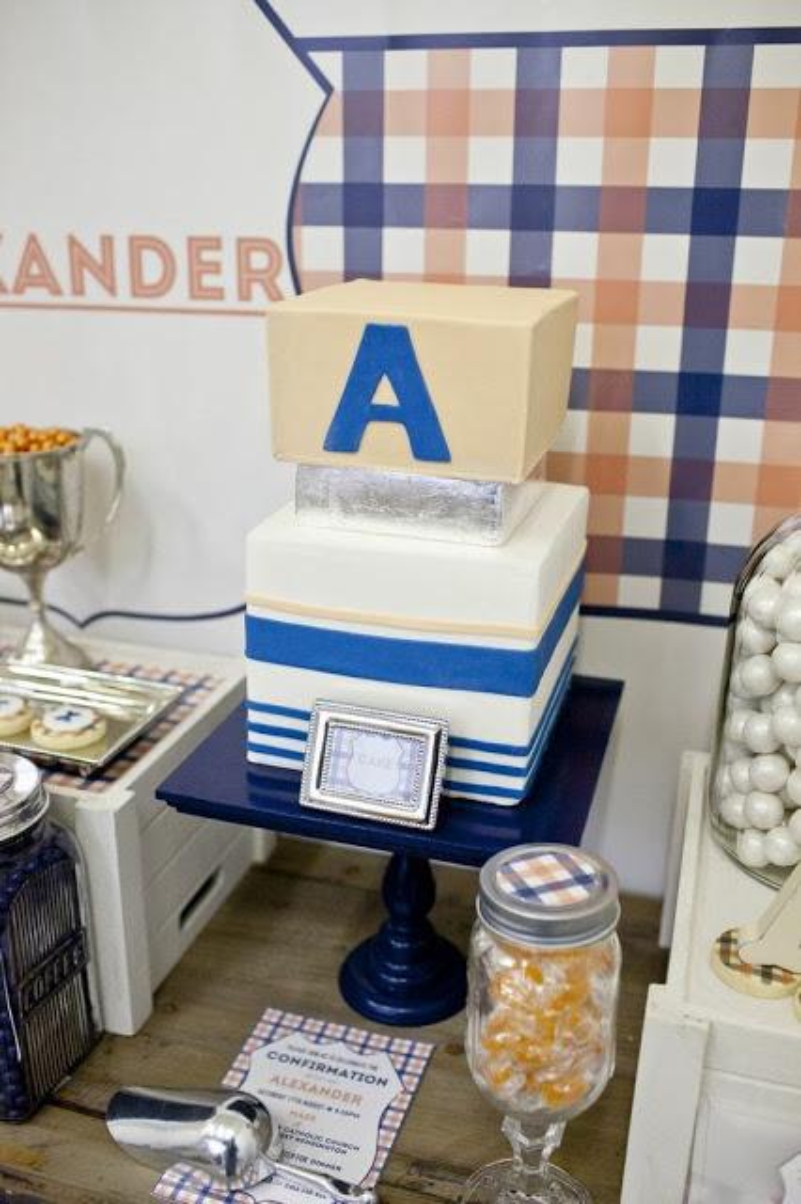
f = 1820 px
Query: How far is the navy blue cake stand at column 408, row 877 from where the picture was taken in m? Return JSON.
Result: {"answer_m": 1.24}
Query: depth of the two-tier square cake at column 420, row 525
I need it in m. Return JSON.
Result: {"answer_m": 1.09}
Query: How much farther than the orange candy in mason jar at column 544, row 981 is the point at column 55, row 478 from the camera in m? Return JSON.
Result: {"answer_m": 0.32}
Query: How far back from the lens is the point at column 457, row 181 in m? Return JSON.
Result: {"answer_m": 1.24}
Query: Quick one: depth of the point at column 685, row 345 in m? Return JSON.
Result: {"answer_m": 1.23}
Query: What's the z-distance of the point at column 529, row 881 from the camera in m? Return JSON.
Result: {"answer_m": 0.98}
